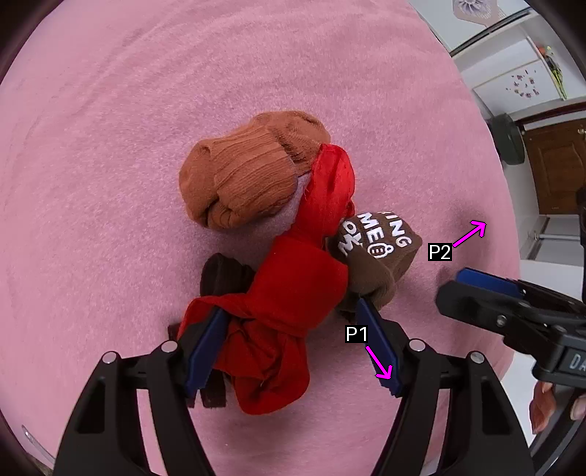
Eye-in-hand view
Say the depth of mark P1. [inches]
2.5 inches

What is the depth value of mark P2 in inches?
6.6 inches

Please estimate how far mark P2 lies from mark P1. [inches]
7.9 inches

